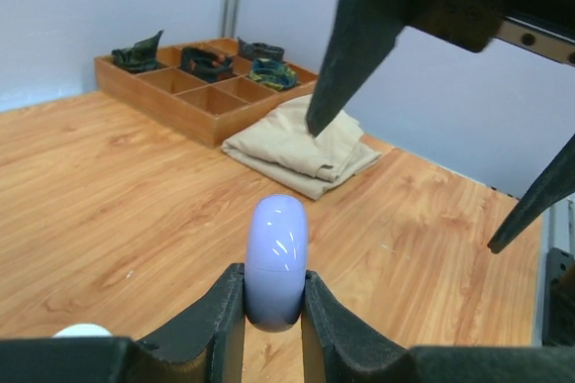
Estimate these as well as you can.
Input: Compute the real length of the lilac earbud near (279, 229). Use m. Answer in a sentence.
Output: At its longest, the lilac earbud near (279, 229) measures roughly 0.046 meters.
Input: Not the length, the width: how wide is the lilac earbud near (279, 229)? Use m. Answer in a sentence.
Output: The span of the lilac earbud near (279, 229) from edge to edge is 0.019 meters.
Input: Can you estimate how far the lilac earbud near (279, 229) is from the cloth near (276, 145)? Use m. Answer in a sentence.
Output: The lilac earbud near (279, 229) lies at a distance from the cloth near (276, 145) of about 0.445 meters.
Input: I'd like the distance from the camera to the lilac earbud near (279, 229). Use m. Answer in a sentence.
Output: The lilac earbud near (279, 229) sits 0.125 meters from the camera.
